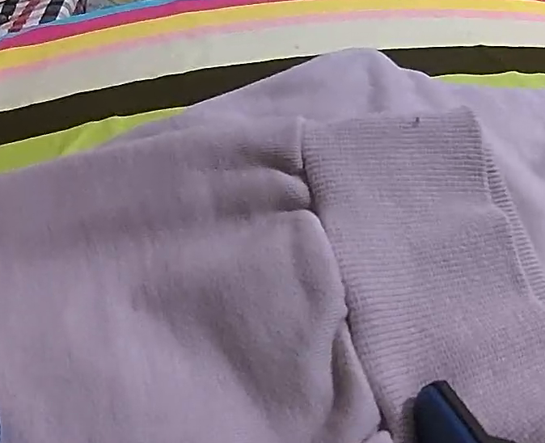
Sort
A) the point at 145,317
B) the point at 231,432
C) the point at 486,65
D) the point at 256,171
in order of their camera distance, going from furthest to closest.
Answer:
1. the point at 486,65
2. the point at 256,171
3. the point at 145,317
4. the point at 231,432

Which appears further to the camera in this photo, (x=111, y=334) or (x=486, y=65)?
(x=486, y=65)

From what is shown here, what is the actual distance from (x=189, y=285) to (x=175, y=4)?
350mm

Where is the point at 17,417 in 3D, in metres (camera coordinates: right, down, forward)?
(-0.065, 0.050, 0.110)

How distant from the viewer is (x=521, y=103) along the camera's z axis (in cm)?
22.7

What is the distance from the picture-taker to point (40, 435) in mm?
107

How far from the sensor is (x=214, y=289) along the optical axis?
134 millimetres

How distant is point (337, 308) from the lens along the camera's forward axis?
12.6 centimetres

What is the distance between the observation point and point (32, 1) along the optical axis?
1.150 meters

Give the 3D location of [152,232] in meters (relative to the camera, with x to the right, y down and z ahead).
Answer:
(-0.036, 0.003, 0.148)

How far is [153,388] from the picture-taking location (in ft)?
0.385

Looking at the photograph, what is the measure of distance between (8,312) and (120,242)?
0.041 meters

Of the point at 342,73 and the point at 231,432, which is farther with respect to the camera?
the point at 342,73

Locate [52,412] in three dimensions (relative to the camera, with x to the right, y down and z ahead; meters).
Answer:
(-0.055, 0.048, 0.112)

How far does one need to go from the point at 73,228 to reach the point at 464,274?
0.393 feet

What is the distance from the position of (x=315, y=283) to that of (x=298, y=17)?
0.291 meters

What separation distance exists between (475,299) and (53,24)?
426 mm

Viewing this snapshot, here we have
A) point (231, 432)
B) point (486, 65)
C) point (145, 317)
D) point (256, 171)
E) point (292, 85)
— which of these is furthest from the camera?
point (486, 65)

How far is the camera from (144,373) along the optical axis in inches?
4.74

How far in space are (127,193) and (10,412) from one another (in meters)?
0.076

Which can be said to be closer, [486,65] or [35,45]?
[486,65]

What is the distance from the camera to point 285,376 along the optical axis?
0.118m

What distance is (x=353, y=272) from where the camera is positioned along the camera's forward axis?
13.3cm
